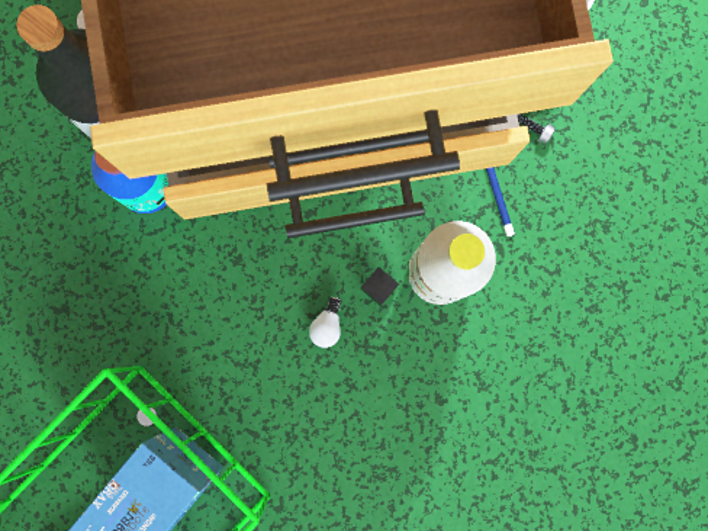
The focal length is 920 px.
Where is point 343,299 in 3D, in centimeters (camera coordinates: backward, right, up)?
(-97.3, -1.1, -3.6)

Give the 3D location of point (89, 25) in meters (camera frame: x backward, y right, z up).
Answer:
(-0.492, -0.141, 0.128)

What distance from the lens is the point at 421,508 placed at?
3.133ft

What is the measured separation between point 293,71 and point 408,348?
1.529ft

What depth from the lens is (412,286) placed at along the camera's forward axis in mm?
965

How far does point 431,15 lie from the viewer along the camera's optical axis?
1.859ft

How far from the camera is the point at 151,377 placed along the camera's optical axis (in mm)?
956

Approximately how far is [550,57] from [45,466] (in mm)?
701

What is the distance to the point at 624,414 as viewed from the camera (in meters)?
0.968

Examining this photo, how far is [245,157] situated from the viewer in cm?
55.2

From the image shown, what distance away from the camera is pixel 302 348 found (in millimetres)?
968

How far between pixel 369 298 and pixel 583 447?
0.892 ft

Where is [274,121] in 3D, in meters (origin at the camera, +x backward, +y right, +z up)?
(-0.480, -0.041, 0.075)

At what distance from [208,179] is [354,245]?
1.019 ft

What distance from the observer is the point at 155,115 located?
1.549 feet

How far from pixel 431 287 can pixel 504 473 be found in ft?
0.791

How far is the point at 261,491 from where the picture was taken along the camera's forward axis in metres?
0.947
